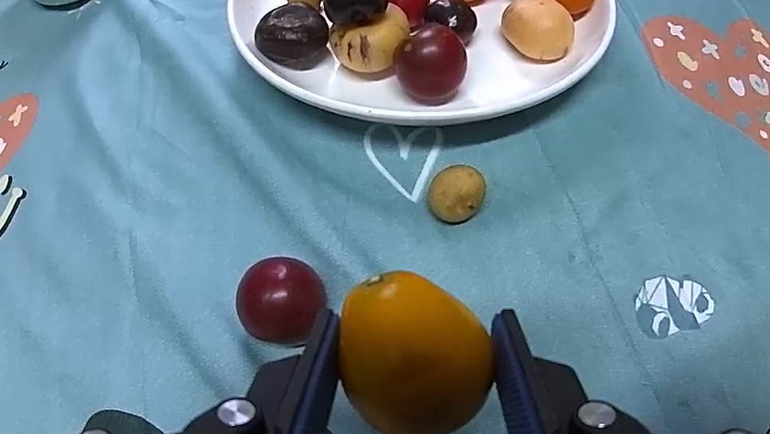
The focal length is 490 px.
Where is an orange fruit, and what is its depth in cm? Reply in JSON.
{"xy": [415, 357], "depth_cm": 10.2}
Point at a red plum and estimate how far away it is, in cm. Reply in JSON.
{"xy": [280, 299], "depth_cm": 18.7}
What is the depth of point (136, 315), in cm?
20.5
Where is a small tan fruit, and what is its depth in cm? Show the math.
Position in the image: (456, 191)
Opposite edges: (446, 223), (465, 164)
Apparent span = √((465 - 446)² + (223 - 164)²) = 62 px
True span ≈ 2.9 cm
Distance from the camera = focal length · true span / apparent span = 490 · 2.9 / 62 = 22.9 cm
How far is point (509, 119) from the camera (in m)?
0.269
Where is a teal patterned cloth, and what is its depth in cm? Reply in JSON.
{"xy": [614, 202], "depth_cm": 24.6}
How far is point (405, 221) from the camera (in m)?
0.239
